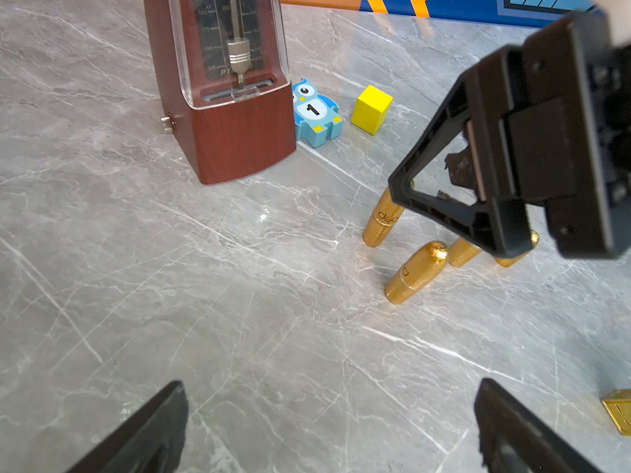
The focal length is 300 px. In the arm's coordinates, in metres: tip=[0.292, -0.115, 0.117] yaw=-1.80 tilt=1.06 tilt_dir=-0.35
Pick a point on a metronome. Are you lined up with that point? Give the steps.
Metronome: at (215, 27)
Spot straight below the gripper: (298, 412)
Offset right in the image: about -0.074 m
Offset up in the image: about 0.185 m
Image right, in the arm's axes = (cos(yaw), sin(yaw)) = (cos(-1.80), sin(-1.80)) = (-0.227, -0.974)
Image up, in the arm's axes = (-sin(yaw), cos(yaw)) = (0.974, -0.227)
Move = offset right * image right + offset up * image up = -0.074 * (-0.227, -0.974) + 0.185 * (0.974, -0.227) = (0.197, 0.030) m
Goal = tip + move = (0.292, -0.115) + (0.197, 0.030) = (0.489, -0.085) m
Distance to move = sqrt(0.197^2 + 0.030^2) = 0.199 m
Lined up (within 0.02 m)? 0.199 >= 0.02, so no
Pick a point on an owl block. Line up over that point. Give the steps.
Owl block: at (317, 110)
Spot straight below the gripper: (298, 412)
Offset right in the image: about 0.001 m
Offset up in the image: about 0.239 m
Image right, in the arm's axes = (cos(yaw), sin(yaw)) = (cos(-1.80), sin(-1.80)) = (-0.227, -0.974)
Image up, in the arm's axes = (-sin(yaw), cos(yaw)) = (0.974, -0.227)
Move = offset right * image right + offset up * image up = 0.001 * (-0.227, -0.974) + 0.239 * (0.974, -0.227) = (0.233, -0.055) m
Goal = tip + move = (0.292, -0.115) + (0.233, -0.055) = (0.525, -0.170) m
Distance to move = sqrt(0.233^2 + (-0.055)^2) = 0.239 m
Lined up before the move (within 0.02 m)? 0.239 >= 0.02, so no
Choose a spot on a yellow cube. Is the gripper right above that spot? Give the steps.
Yellow cube: at (373, 102)
Spot straight below the gripper: (298, 412)
Offset right in the image: about 0.055 m
Offset up in the image: about 0.251 m
Image right, in the arm's axes = (cos(yaw), sin(yaw)) = (cos(-1.80), sin(-1.80)) = (-0.227, -0.974)
Image up, in the arm's axes = (-sin(yaw), cos(yaw)) = (0.974, -0.227)
Move = offset right * image right + offset up * image up = 0.055 * (-0.227, -0.974) + 0.251 * (0.974, -0.227) = (0.232, -0.111) m
Goal = tip + move = (0.292, -0.115) + (0.232, -0.111) = (0.524, -0.226) m
Distance to move = sqrt(0.232^2 + (-0.111)^2) = 0.257 m
Lined up (within 0.02 m)? 0.257 >= 0.02, so no
